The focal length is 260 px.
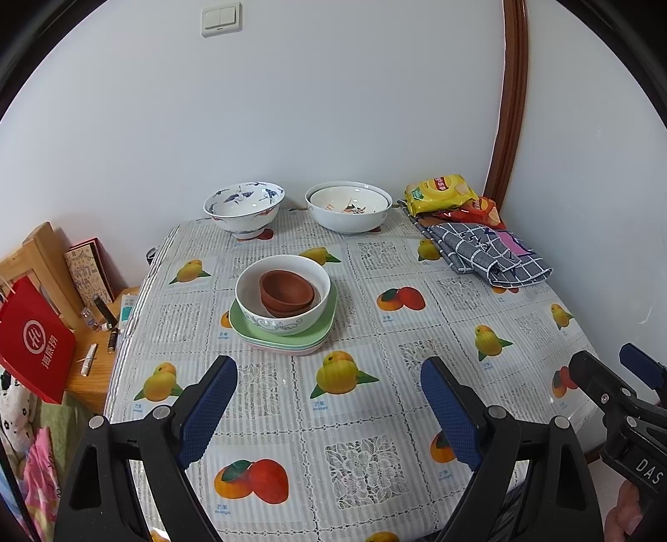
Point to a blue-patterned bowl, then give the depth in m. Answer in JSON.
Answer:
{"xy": [242, 208], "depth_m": 0.594}

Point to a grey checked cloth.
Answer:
(487, 254)

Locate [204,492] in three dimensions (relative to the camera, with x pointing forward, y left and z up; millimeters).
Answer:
(172, 139, -235)

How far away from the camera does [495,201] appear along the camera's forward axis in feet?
2.429

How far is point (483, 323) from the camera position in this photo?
38.2 cm

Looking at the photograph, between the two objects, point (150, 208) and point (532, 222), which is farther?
point (532, 222)

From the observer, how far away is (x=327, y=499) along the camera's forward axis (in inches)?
7.31

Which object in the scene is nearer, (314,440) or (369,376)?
(314,440)

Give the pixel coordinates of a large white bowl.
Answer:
[347,208]

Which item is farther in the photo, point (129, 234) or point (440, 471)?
point (129, 234)

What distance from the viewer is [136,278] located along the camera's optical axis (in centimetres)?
66.5

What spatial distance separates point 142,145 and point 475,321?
0.833 m

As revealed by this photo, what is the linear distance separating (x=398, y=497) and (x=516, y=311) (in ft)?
1.294

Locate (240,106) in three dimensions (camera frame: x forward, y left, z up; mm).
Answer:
(487, 213, 390)

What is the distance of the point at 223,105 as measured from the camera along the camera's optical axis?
18.56 inches

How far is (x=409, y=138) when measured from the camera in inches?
24.32

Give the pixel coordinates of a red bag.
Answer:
(35, 341)

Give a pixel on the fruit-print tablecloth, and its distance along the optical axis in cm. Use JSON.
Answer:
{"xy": [375, 374], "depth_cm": 31.1}

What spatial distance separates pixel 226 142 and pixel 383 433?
0.653m

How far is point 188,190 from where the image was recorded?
57.1 cm

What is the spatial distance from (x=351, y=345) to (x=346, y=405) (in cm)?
9.0

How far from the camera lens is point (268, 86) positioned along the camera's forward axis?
1.549ft
